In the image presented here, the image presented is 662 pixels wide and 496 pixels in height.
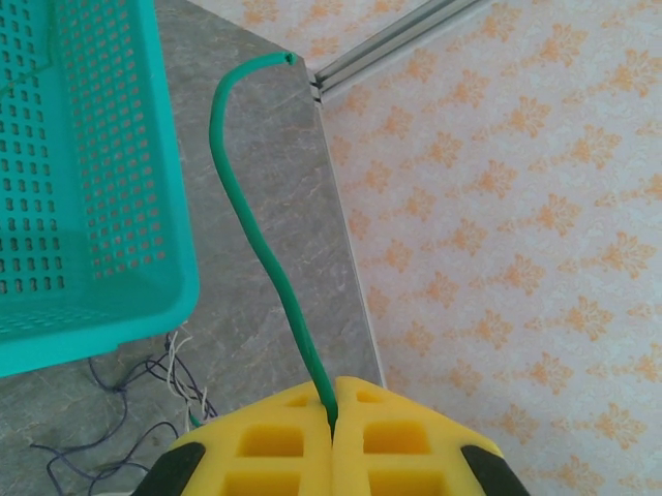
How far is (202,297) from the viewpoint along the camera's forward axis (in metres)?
0.409

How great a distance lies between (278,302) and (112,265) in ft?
0.718

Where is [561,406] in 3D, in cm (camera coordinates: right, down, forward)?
(32.5, 21.8, 55.7)

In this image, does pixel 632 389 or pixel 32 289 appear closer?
pixel 32 289

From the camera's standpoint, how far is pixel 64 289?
0.309 m

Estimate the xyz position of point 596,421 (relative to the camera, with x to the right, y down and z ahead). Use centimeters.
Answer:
(35.9, 22.9, 53.5)

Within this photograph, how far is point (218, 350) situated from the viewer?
0.409m

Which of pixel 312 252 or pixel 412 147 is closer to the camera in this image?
pixel 312 252

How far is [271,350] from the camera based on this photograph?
1.520ft

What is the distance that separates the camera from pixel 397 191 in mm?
684

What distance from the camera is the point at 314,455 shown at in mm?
62

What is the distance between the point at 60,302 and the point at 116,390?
83 mm

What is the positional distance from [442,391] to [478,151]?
381mm

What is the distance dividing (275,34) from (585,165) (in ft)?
1.537

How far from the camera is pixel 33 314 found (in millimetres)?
267

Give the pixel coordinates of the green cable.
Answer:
[253, 243]

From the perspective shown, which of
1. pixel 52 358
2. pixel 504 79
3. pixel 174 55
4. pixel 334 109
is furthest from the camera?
pixel 334 109

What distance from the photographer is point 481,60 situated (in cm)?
59.1
